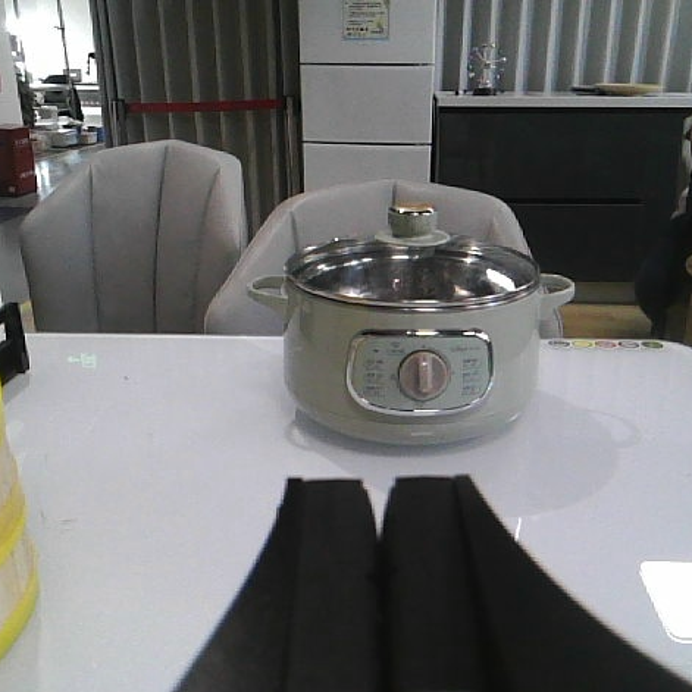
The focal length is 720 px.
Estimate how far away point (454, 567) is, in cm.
9.8
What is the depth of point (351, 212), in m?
1.057
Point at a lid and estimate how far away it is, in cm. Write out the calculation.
Position in the image: (462, 272)
Opposite edges: (287, 273), (538, 273)
Apparent size = 538 − 287 = 251 px
Actual size ≈ 22.7 cm
Distance = focal length × actual size / apparent size = 720 × 22.7 / 251 = 65.1 cm
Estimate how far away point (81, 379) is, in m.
0.778
